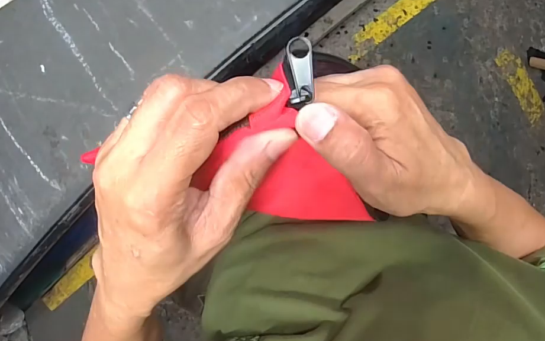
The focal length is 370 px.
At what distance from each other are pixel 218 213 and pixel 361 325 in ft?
0.498

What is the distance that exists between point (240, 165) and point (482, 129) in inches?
54.60

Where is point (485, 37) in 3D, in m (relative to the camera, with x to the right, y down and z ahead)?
(0.869, -0.530, 1.222)

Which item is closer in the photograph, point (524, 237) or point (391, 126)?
point (391, 126)

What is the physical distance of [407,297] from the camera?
25.1 cm

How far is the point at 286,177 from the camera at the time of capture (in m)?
0.271

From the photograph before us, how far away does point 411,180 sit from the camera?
18.1 cm

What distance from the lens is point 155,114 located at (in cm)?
14.7

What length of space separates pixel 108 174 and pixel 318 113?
0.325 ft

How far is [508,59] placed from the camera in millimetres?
1246

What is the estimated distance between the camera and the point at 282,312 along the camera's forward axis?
0.312 meters

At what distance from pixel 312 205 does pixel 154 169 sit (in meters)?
0.165

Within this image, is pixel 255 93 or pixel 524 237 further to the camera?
pixel 524 237

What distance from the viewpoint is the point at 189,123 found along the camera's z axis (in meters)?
0.138

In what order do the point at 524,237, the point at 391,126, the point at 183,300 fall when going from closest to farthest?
the point at 391,126, the point at 524,237, the point at 183,300

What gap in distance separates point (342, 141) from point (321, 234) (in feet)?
0.680

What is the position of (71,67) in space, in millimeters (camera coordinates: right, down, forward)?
(-222, -113, 349)

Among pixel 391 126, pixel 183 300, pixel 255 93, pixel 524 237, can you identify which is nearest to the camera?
pixel 255 93

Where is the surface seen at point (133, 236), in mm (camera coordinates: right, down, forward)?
(-62, 30, 154)

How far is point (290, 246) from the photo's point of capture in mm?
359

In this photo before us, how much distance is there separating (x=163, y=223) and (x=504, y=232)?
0.266m

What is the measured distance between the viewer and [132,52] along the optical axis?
34.9cm
